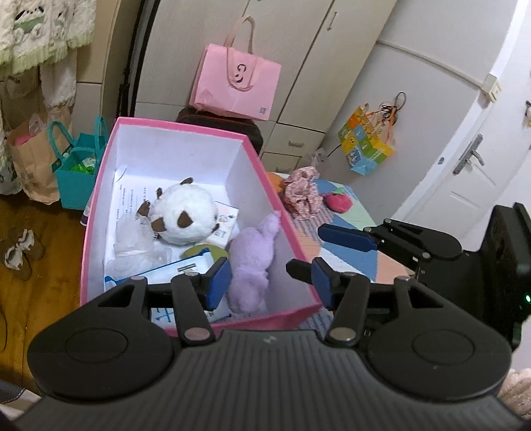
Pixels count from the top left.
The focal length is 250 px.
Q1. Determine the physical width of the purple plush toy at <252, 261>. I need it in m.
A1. 0.051 m

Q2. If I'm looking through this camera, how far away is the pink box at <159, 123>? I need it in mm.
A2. 316 mm

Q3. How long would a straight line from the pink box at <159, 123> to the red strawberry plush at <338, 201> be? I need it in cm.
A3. 37.9 cm

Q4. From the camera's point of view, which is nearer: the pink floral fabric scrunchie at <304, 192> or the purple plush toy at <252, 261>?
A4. the purple plush toy

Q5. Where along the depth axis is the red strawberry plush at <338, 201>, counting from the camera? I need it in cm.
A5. 51.4 cm

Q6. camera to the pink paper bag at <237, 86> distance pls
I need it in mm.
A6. 874 mm

